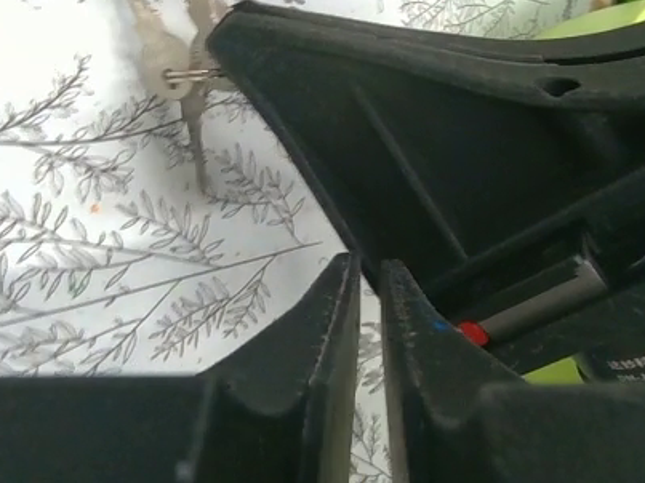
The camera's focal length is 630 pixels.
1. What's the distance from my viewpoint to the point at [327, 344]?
9.4 cm.
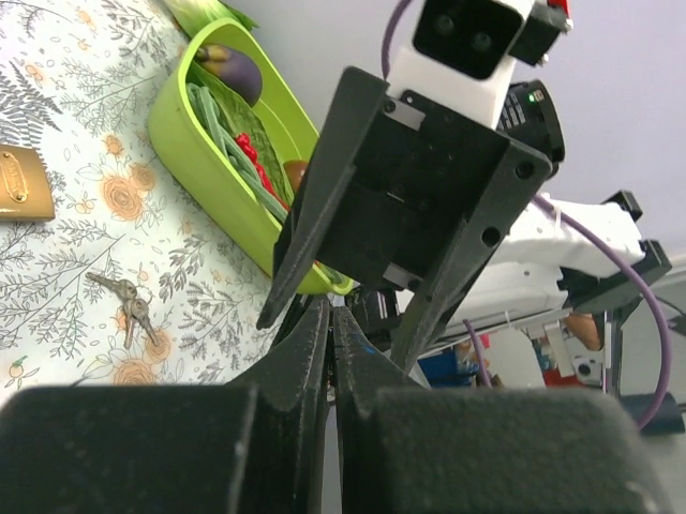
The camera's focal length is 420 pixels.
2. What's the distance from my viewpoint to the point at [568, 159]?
69.5 cm.
